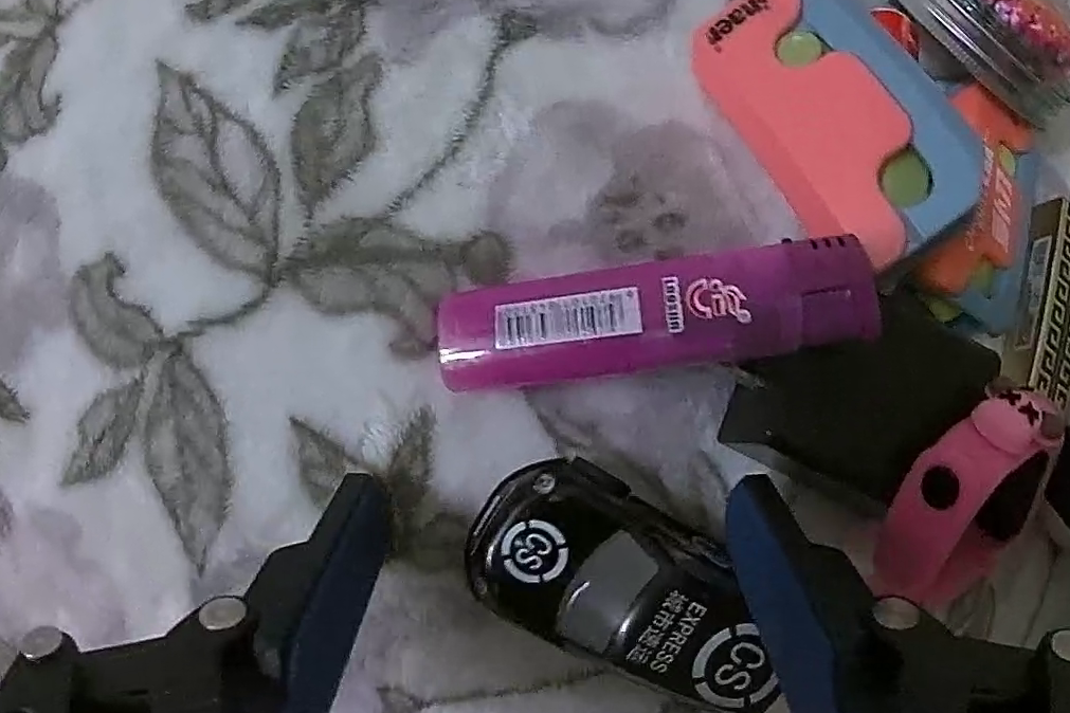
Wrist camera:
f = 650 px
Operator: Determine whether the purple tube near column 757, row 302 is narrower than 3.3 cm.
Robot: Yes
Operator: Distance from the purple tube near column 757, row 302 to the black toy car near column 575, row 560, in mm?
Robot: Around 53 mm, point to point.
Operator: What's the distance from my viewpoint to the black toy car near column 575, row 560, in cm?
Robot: Close to 10.4 cm.
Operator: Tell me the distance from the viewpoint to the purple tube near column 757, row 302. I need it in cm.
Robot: Somewhere near 10.5 cm.
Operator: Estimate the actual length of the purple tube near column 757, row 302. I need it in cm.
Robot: I'd guess 7.8 cm.
